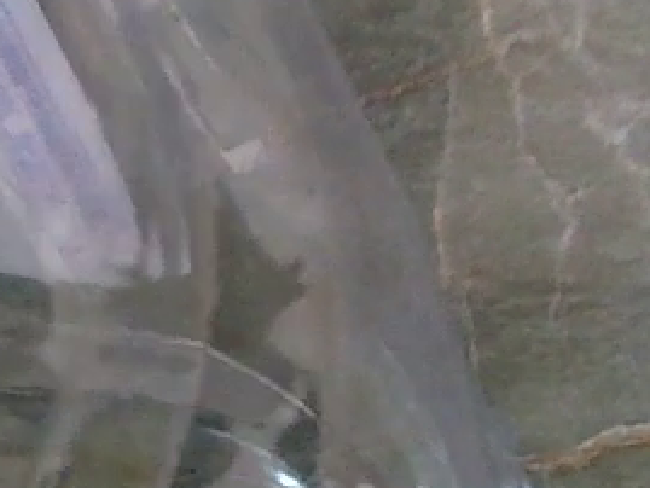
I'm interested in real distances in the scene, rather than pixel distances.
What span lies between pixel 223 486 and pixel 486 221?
0.037 meters

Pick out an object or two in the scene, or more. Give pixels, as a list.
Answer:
- clear plastic bottle (102,421)

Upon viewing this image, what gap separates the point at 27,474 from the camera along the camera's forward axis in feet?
0.310

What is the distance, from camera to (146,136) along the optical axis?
0.290ft

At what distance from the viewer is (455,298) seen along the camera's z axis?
3.66 inches

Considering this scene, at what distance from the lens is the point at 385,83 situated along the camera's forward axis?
0.291ft

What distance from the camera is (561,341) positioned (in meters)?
0.094

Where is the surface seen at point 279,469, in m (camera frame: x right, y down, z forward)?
(-0.005, 0.022, 0.093)

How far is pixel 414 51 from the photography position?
0.290 feet

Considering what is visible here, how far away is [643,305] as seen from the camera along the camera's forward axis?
0.094m

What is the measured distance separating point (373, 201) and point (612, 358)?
0.094 ft

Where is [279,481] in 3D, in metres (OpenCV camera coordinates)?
(-0.005, 0.024, 0.094)

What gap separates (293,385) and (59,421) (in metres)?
0.024

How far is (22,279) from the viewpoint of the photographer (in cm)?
9.1

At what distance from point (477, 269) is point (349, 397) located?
0.018 metres
